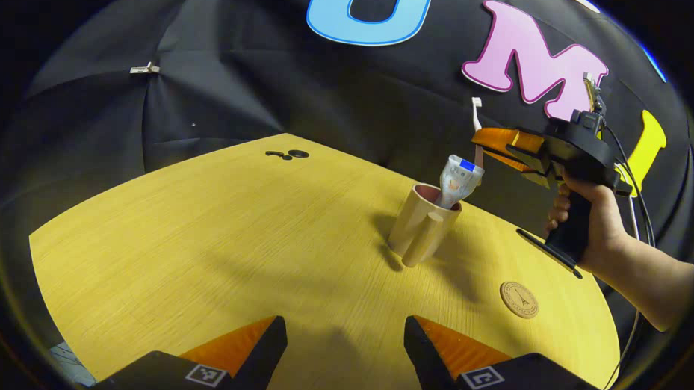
### So is the coaster at (518,299) further from the camera than 20 cm, would you say?
yes

### Depth estimate for the spot at (506,315), please. Answer in centimetres.
I'd say 24.5 cm.

### What's the depth to the cup at (423,224) (centimetres)?
Around 25.4 cm.

